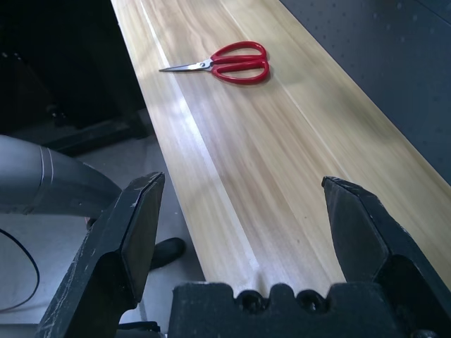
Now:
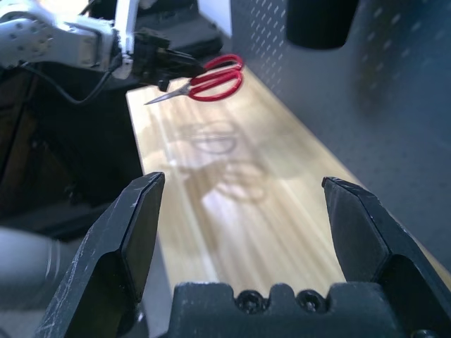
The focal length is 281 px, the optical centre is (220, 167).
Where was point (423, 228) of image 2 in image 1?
[418, 130]
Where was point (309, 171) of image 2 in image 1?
[309, 77]
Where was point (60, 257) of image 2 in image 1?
[53, 165]
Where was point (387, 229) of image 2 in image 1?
on the gripper
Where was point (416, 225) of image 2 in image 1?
[412, 128]
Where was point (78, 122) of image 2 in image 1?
[53, 30]
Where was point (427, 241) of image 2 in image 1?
[420, 143]
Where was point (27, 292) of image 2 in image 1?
[25, 195]
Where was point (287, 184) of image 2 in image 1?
[286, 89]
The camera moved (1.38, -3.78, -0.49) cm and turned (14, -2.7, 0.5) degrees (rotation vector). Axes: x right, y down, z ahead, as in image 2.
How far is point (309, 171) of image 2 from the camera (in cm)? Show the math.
Match in image 1: (309, 77)
Lens distortion: small
Corrected for the turn = (309, 77) rotated by (-14, 2.7, -0.5) degrees = (319, 147)
Disparity in y = 147 - 171 = -24 px
Pixels from centre = 147 - 167 = -20 px
Depth = (focal length × move down - pixels from centre × move ahead) / disparity = (281 × (-3.78) - (-20) × (-0.49)) / (-24) = (-1062.18 - 9.8) / (-24) = -1071.98 / (-24) = 44.7 cm
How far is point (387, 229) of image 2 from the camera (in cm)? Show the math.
Match in image 1: it moves with the camera, so can't triangulate
Depth ≈ 8.5 cm
